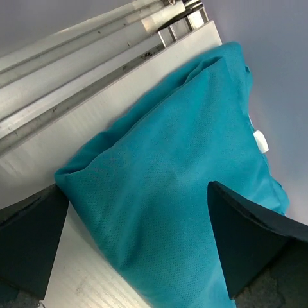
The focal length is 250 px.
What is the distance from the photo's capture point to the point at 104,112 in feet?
0.605

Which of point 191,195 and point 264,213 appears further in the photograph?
point 191,195

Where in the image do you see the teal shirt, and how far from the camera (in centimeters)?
[187, 141], 19.8 centimeters

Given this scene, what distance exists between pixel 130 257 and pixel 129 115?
9.8 cm

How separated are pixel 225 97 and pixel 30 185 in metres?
0.172

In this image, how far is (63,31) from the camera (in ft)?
0.564

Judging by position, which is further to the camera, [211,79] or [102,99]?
[211,79]

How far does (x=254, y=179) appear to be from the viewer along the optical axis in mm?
249

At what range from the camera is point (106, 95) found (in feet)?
0.606

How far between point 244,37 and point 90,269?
24.9 cm

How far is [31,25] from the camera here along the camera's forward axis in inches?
6.06

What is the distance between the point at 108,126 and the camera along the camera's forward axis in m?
0.186

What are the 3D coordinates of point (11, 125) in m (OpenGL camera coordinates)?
(-0.088, 0.017, -0.153)

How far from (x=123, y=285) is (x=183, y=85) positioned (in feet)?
0.537

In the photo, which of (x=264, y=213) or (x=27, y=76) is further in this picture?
(x=27, y=76)

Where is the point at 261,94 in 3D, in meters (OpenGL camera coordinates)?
(0.117, 0.065, -0.276)

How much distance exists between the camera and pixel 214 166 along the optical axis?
0.216 meters

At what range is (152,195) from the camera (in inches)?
6.86
